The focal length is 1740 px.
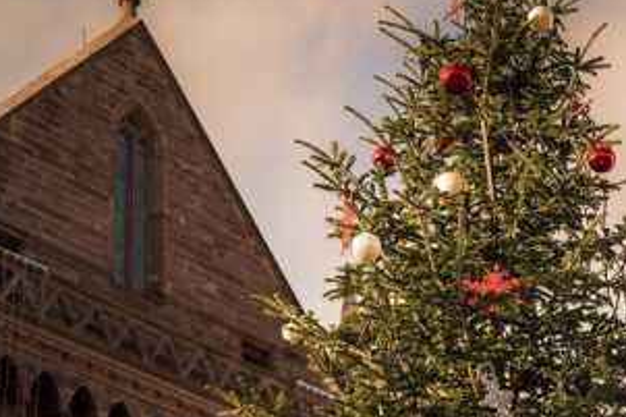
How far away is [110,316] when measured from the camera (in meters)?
25.2

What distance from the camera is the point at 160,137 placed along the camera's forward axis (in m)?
29.3

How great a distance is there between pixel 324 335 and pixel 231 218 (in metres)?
13.9

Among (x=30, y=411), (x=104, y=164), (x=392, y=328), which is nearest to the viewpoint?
(x=392, y=328)

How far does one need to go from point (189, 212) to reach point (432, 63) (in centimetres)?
1222

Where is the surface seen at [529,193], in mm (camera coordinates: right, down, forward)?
(2018, -135, 16195)

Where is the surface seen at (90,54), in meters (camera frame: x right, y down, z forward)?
(-3.69, -2.54, 28.75)

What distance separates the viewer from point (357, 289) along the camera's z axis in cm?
1586

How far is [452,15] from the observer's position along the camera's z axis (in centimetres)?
1754

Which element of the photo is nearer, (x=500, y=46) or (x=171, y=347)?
(x=500, y=46)

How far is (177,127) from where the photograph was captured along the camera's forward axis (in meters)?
29.8

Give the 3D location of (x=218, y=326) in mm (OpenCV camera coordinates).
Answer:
(-1498, 1876, 27618)

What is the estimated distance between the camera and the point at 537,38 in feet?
56.8

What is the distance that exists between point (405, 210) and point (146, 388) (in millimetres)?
9665

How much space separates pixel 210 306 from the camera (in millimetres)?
27926

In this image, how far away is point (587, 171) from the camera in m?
16.3

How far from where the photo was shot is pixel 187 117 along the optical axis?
99.0ft

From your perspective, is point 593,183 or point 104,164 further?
point 104,164

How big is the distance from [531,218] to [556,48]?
223 cm

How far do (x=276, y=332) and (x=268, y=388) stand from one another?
202 cm

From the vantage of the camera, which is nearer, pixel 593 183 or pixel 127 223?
pixel 593 183

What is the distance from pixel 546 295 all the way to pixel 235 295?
13141 mm

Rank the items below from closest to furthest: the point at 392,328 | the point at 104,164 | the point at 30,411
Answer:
1. the point at 392,328
2. the point at 30,411
3. the point at 104,164
